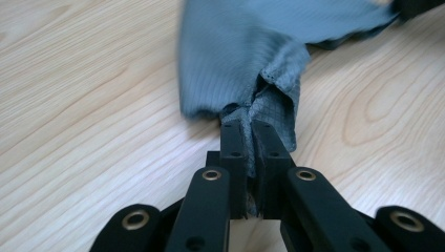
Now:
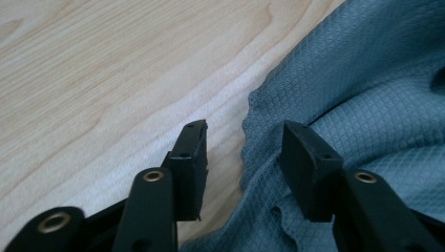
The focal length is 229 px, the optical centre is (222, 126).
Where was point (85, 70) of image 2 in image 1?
[116, 36]
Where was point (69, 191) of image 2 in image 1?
[102, 115]
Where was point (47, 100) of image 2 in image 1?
[87, 56]
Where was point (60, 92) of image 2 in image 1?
[96, 51]
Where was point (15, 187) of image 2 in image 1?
[61, 112]
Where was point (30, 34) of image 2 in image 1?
[75, 14]
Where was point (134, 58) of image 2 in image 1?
[154, 27]
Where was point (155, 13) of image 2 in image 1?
out of view
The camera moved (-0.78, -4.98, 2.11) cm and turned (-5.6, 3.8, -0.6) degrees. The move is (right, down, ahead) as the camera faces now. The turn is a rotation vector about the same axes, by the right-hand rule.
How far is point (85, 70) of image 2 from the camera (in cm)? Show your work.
In image 1: (116, 36)
Lens distortion: small
Without the rotation = (116, 36) rotated by (5.6, -3.8, 0.6) degrees = (93, 4)
Shift in y = 4 - 70 = -66 px
Pixels from centre = 4 - 126 = -122 px
Depth = (focal length · move down - pixels from centre · move ahead) / shift = (229 · (-4.98) - (-122) · 2.11) / (-66) = (-1140.42 - (-257.42)) / (-66) = -883 / (-66) = 13.4 cm
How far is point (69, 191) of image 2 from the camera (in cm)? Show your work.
In image 1: (102, 115)
Lens distortion: small
Without the rotation = (102, 115) rotated by (5.6, -3.8, 0.6) degrees = (81, 90)
Shift in y = 90 - 191 = -101 px
Pixels from centre = 90 - 126 = -36 px
Depth = (focal length · move down - pixels from centre · move ahead) / shift = (229 · (-4.98) - (-36) · 2.11) / (-101) = (-1140.42 - (-75.96)) / (-101) = -1064.46 / (-101) = 10.5 cm
